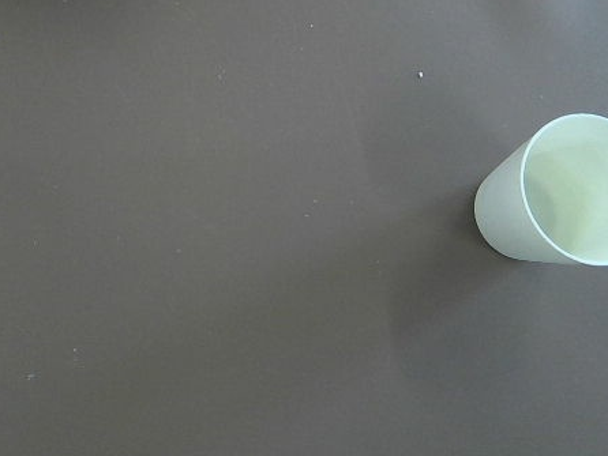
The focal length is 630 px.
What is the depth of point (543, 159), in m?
0.38
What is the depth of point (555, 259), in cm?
32.1
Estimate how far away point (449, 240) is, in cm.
38.4
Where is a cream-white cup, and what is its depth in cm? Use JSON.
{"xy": [574, 198], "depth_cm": 38.2}
